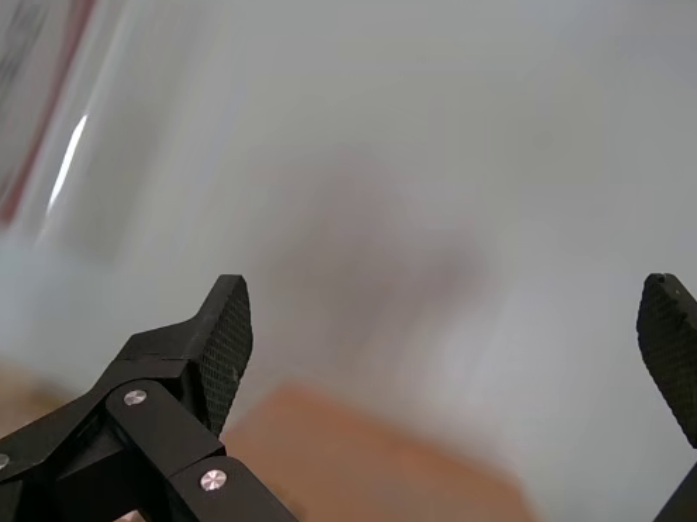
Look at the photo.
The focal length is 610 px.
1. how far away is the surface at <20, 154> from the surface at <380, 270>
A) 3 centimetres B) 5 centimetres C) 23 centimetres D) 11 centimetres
C) 23 centimetres
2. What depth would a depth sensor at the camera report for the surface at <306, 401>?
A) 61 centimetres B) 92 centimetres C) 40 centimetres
C) 40 centimetres
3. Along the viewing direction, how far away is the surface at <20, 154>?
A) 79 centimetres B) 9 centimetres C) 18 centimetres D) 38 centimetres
D) 38 centimetres
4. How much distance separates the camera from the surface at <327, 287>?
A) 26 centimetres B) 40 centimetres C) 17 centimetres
B) 40 centimetres
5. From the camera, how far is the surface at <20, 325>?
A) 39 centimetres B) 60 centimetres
A) 39 centimetres
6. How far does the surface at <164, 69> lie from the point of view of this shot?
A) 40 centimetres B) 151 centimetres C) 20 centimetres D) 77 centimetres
A) 40 centimetres
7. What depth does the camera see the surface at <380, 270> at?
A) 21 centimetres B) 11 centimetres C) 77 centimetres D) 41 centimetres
D) 41 centimetres
